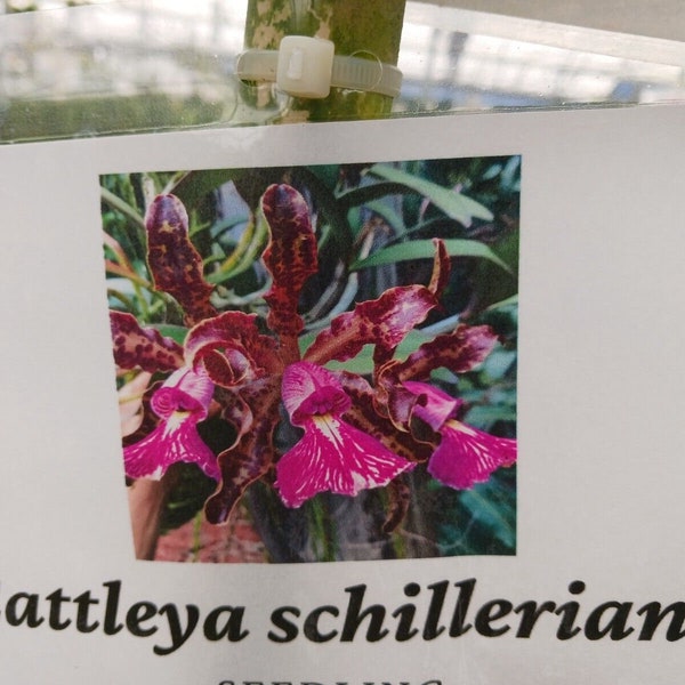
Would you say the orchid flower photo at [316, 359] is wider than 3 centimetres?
yes
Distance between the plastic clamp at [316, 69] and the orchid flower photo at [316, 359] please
4.2 centimetres
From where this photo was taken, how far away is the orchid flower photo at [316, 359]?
15.0 centimetres
